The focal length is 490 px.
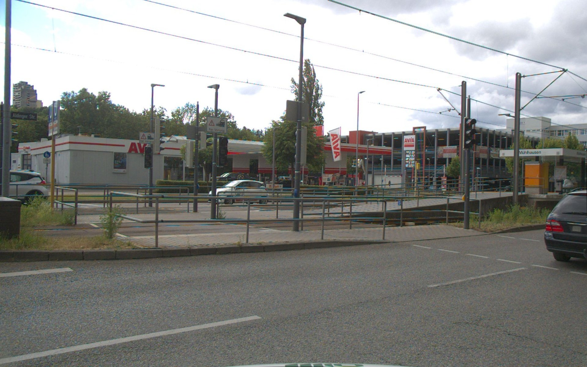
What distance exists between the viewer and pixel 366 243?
11442mm

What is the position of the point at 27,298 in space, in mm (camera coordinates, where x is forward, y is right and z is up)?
(5784, -3169, -1318)

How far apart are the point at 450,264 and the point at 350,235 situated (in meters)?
3.66

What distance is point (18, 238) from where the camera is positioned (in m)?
8.42

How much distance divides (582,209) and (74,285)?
28.6 ft

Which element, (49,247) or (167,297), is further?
(49,247)

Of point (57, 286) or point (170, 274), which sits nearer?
point (57, 286)

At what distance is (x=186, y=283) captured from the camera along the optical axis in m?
6.94

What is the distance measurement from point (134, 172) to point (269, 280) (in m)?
42.2

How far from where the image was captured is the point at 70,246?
8654 mm

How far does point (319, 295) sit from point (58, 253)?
4399mm

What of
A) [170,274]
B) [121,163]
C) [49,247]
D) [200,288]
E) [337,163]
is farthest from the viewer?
[337,163]

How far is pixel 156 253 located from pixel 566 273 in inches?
284

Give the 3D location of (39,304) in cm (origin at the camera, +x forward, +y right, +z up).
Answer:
(559, -293, -134)

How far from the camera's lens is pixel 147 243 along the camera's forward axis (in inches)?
376

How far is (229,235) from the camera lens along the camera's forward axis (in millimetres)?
11156

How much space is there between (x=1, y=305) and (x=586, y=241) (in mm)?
9056

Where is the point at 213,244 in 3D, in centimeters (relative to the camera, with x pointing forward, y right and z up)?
(973, -167, -119)

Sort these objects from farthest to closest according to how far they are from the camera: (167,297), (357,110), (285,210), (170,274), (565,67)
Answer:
1. (357,110)
2. (565,67)
3. (285,210)
4. (170,274)
5. (167,297)

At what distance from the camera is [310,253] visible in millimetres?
9875

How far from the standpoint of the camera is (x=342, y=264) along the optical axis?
8.81 m

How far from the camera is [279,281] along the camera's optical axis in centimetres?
722
